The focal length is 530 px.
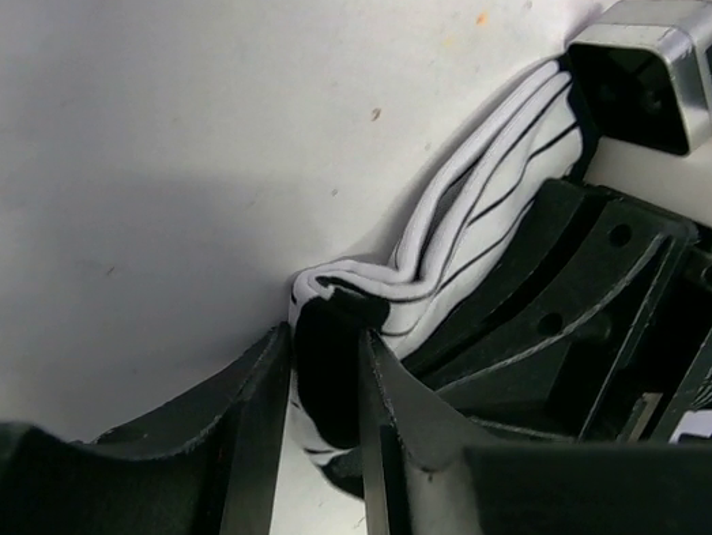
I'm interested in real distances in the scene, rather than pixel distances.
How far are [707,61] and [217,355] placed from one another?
0.161m

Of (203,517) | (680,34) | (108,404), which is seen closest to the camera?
(203,517)

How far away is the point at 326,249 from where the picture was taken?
5.83 inches

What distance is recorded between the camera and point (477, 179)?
170mm

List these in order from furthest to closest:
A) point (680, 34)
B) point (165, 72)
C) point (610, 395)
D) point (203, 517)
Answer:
1. point (610, 395)
2. point (680, 34)
3. point (165, 72)
4. point (203, 517)

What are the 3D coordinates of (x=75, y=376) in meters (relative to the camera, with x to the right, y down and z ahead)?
(-0.061, 0.024, 0.114)

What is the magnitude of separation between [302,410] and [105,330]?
0.067 m

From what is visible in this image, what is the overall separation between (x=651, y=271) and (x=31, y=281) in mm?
161

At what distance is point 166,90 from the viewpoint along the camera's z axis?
0.101 metres

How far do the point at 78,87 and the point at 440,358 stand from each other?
5.18 inches

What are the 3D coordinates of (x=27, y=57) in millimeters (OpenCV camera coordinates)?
(-53, -34, 84)

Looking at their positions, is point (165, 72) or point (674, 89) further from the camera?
point (674, 89)

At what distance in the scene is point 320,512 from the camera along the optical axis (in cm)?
20.9

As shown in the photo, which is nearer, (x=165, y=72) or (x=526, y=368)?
(x=165, y=72)

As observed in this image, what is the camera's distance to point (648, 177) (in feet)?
0.596

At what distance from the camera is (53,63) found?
8.7 cm

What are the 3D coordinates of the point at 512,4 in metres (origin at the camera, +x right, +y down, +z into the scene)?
(0.045, -0.076, 0.155)

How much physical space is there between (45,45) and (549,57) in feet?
0.495

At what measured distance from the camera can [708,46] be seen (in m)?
0.154

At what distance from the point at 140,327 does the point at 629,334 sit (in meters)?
0.140

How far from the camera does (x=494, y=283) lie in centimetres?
18.9

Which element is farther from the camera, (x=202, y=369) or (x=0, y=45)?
(x=202, y=369)

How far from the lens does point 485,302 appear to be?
0.186 metres
